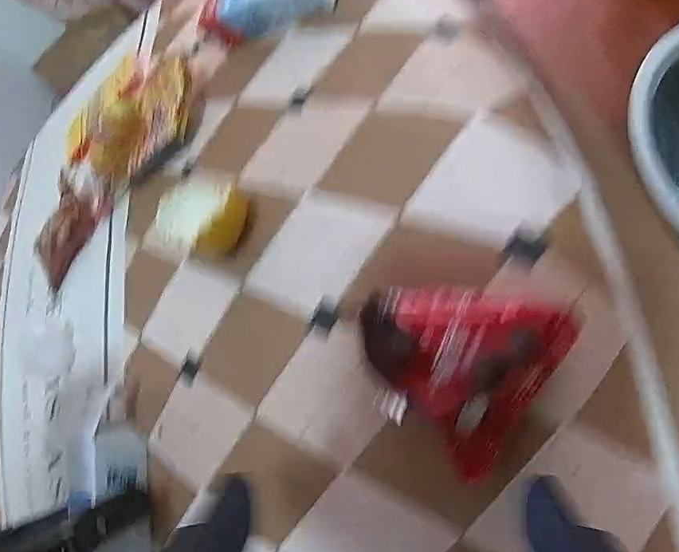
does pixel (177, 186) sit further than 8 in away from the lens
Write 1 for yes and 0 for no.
1

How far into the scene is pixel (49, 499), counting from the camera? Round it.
about 12 in

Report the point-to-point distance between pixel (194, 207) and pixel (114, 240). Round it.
about 5 in

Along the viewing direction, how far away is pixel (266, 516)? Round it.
about 7 in

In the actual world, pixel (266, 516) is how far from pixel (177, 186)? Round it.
about 8 in

